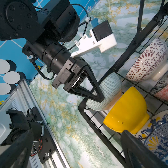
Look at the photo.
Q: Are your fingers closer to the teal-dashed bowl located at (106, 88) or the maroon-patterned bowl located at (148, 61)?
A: I'd say the teal-dashed bowl.
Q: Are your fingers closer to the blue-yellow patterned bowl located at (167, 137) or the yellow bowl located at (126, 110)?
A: I'd say the yellow bowl.
